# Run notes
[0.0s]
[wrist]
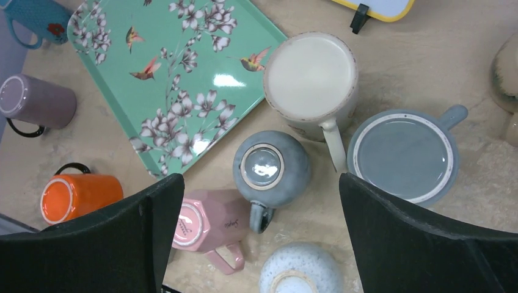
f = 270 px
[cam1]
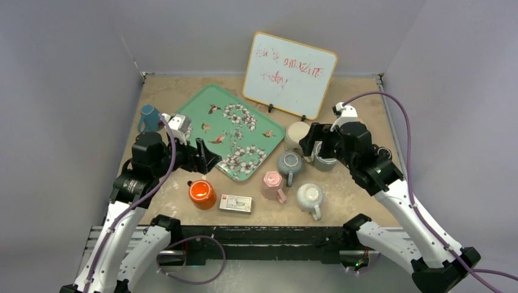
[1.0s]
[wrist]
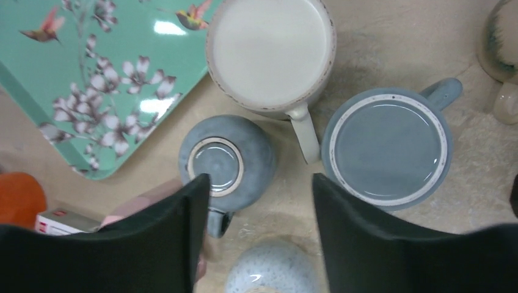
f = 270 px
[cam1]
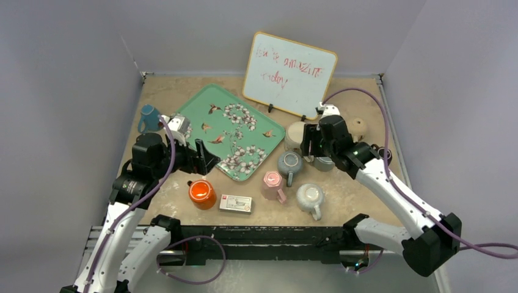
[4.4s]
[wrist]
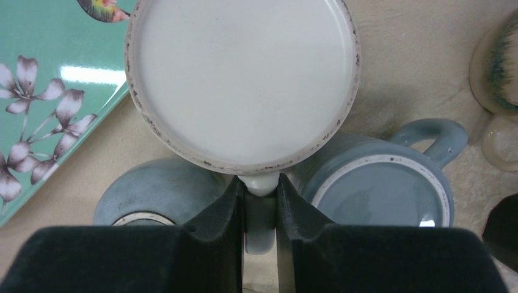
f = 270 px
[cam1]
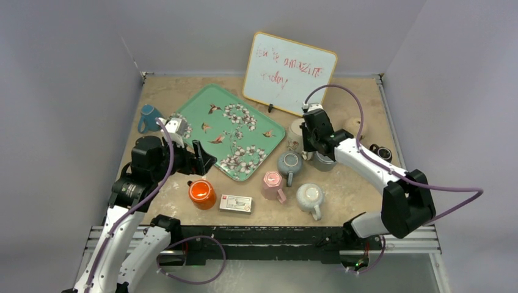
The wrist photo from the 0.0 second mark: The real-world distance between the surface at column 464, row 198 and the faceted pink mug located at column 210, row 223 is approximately 297 millimeters.
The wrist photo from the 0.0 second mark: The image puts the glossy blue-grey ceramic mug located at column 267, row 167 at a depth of 300 millimeters.
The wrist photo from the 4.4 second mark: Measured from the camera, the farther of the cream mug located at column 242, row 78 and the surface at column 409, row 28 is the surface at column 409, row 28.
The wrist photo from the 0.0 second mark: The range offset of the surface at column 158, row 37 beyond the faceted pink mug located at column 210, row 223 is 192 millimeters.
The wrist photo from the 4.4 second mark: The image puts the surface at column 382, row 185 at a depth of 161 millimeters.
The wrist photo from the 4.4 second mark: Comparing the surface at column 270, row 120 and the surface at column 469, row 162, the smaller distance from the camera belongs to the surface at column 270, row 120.
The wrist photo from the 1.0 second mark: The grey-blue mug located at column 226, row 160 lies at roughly 233 millimeters from the camera.
